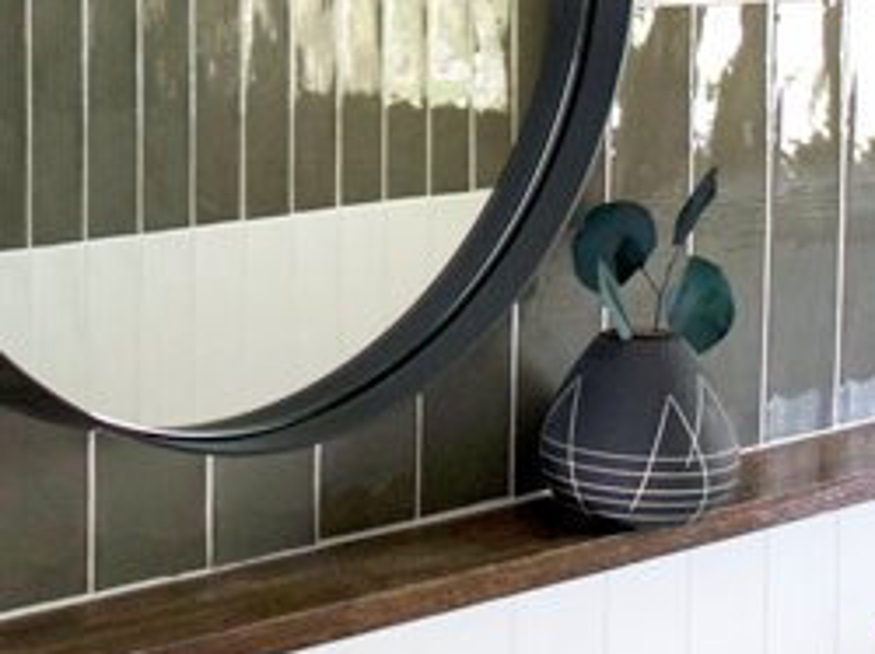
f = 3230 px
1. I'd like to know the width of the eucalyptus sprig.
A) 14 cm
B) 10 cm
B
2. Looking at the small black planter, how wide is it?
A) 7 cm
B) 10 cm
B
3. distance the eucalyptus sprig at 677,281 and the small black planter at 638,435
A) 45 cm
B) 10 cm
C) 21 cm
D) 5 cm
B
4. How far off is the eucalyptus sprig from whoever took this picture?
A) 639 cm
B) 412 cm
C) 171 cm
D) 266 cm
C
